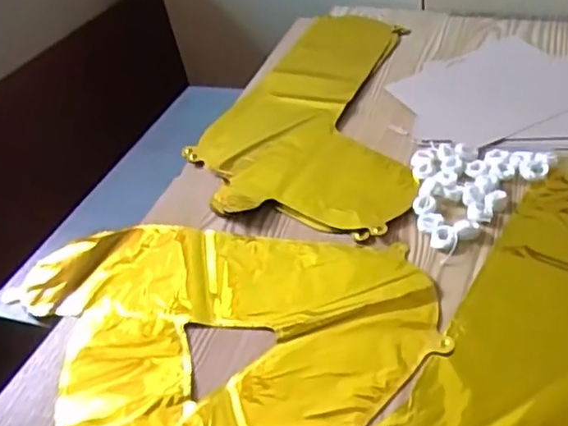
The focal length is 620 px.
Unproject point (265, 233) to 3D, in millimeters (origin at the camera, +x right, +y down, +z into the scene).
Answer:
(-17, 19, 572)

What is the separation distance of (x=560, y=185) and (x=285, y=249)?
0.26m

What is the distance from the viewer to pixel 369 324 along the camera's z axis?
46.7 cm

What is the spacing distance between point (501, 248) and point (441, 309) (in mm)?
88

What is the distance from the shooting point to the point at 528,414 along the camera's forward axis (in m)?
0.39

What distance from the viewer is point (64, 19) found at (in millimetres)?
1156

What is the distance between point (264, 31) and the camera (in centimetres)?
115.7

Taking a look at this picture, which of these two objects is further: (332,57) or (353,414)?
(332,57)

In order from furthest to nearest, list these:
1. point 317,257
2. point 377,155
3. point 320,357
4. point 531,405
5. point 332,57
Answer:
point 332,57 → point 377,155 → point 317,257 → point 320,357 → point 531,405

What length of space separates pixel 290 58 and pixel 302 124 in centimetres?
15.3

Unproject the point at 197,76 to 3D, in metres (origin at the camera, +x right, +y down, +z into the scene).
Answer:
(-0.167, -0.265, 1.210)

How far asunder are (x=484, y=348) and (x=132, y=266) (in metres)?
0.31

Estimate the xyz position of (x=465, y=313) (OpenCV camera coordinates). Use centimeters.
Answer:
(13.8, 7.6, 45.8)

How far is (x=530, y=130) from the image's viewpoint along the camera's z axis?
634mm

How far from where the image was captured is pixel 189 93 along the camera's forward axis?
2.706 ft

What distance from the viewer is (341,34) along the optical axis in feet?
2.78

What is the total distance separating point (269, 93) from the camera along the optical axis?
0.75m

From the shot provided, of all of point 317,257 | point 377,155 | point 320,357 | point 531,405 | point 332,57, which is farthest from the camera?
point 332,57

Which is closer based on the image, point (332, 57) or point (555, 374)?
point (555, 374)

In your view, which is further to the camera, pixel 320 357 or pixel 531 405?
pixel 320 357

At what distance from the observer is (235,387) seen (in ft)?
1.45

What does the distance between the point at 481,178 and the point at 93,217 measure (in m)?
0.41

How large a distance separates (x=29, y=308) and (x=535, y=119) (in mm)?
539
